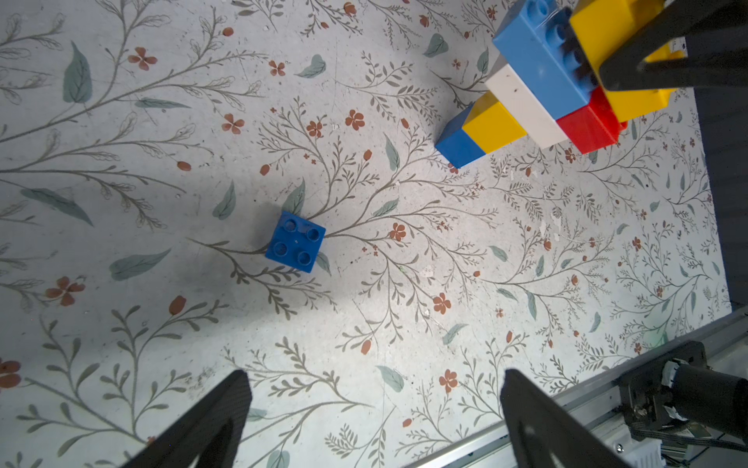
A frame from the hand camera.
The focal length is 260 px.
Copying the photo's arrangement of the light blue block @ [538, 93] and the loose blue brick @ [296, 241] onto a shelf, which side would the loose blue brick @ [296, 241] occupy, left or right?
Left
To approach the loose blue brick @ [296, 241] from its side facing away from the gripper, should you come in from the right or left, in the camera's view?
Left
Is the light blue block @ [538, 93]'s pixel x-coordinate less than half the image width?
No
